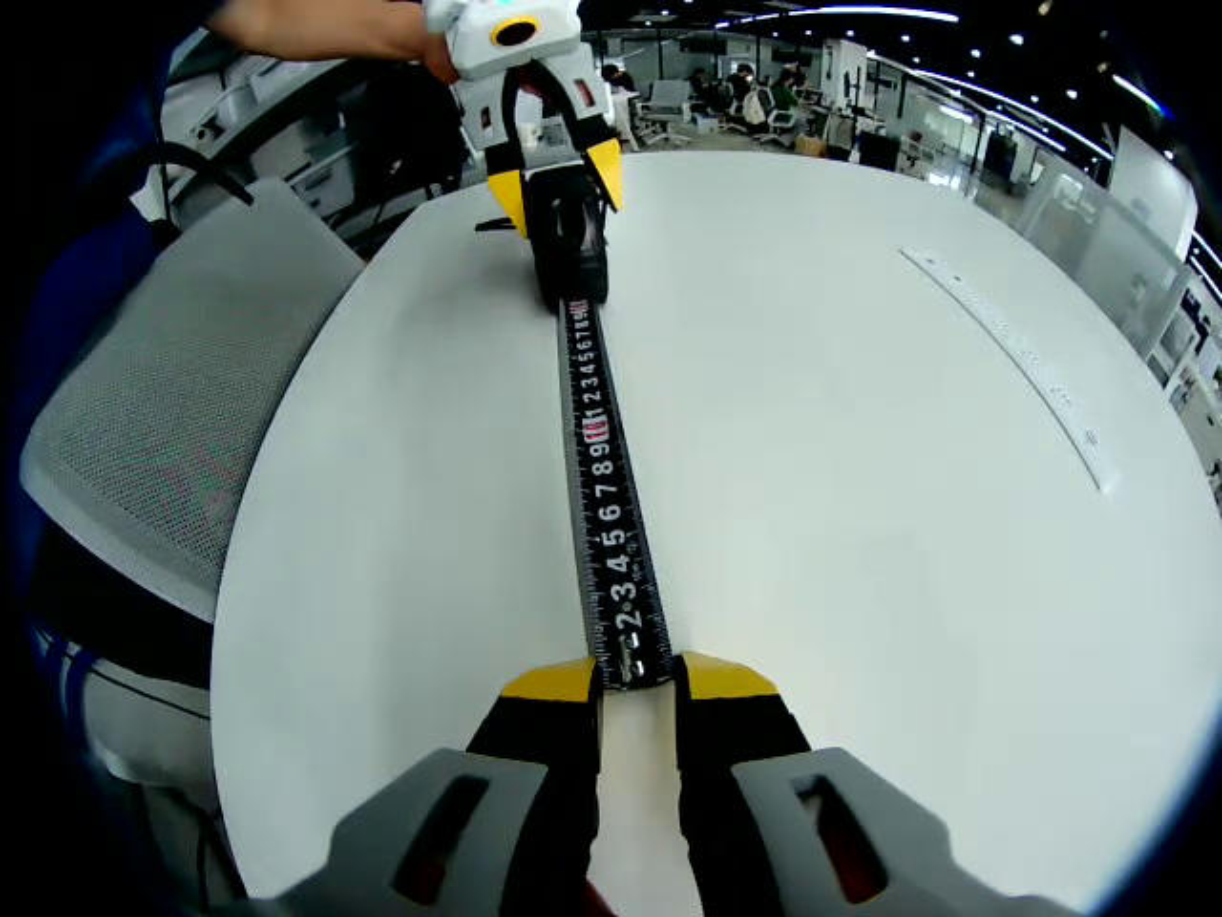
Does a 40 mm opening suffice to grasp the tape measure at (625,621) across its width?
Yes.
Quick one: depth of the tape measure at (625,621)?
Roughly 122 mm.
